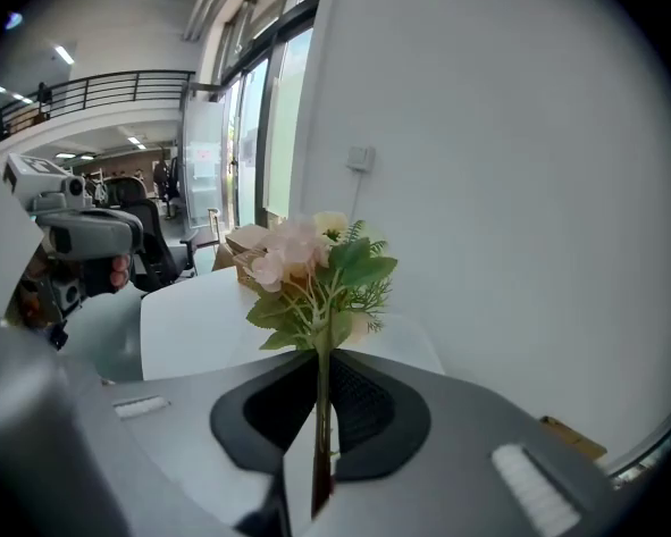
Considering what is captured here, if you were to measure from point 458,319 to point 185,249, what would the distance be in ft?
6.467

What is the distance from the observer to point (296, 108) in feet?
3.404

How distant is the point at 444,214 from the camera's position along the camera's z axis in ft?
1.505

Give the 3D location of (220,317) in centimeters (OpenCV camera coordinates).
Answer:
(-36.9, 16.0, 48.1)

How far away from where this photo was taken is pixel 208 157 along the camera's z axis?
2.138m

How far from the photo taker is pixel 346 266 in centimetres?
11.1

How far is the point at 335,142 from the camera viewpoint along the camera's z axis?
0.608m

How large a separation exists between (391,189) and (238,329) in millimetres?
665

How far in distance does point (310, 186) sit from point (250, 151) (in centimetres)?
156.7

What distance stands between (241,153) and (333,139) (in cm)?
194.3

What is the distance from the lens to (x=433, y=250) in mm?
512

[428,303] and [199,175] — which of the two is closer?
[428,303]

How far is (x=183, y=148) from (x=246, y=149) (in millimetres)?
1426

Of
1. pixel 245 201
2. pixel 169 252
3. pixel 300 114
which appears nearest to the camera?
pixel 300 114

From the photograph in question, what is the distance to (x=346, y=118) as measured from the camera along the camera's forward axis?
542mm

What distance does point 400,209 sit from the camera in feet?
1.782

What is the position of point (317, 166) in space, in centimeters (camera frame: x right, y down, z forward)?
(-7.8, -45.9, 70.3)

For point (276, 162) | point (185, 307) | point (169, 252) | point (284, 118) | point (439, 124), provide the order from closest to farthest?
1. point (439, 124)
2. point (185, 307)
3. point (169, 252)
4. point (284, 118)
5. point (276, 162)

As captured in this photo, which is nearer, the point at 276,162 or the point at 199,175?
the point at 276,162

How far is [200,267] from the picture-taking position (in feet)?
6.009

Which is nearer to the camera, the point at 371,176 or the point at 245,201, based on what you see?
the point at 371,176

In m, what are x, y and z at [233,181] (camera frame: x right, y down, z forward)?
(-1.456, -1.260, 2.079)

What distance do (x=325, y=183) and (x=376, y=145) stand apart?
0.888ft
